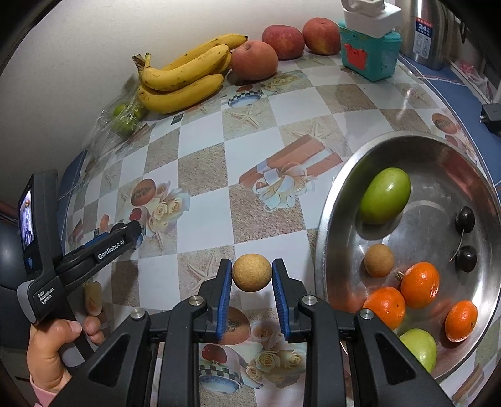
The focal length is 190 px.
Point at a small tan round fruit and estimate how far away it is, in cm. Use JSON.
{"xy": [251, 273], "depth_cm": 10.7}
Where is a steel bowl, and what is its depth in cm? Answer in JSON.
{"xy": [336, 281], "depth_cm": 12.4}
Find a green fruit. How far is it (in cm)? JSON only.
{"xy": [385, 198], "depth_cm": 11.8}
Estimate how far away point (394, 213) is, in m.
0.119
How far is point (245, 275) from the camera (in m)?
0.107
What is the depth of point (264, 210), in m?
0.178
